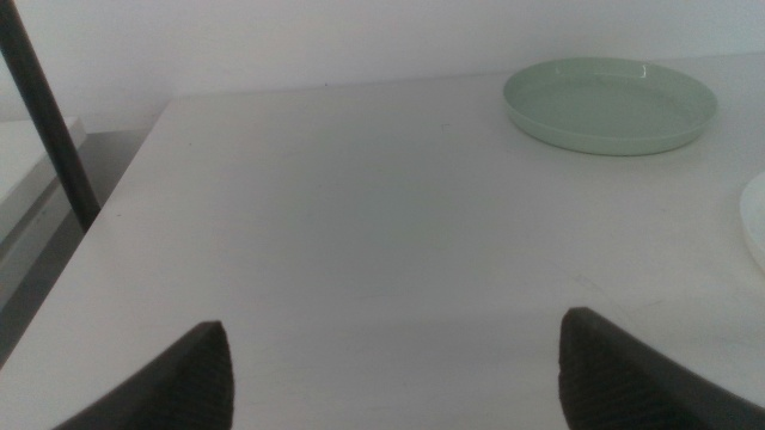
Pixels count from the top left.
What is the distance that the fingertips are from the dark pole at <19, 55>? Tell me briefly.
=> Straight-line range from the fingertips to the dark pole at <19, 55>: 0.357 meters.
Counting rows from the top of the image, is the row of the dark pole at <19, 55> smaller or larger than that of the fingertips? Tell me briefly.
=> The row number is smaller for the dark pole at <19, 55>.
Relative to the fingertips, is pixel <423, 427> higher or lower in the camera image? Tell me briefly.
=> In the camera image, pixel <423, 427> appears lower than the fingertips.
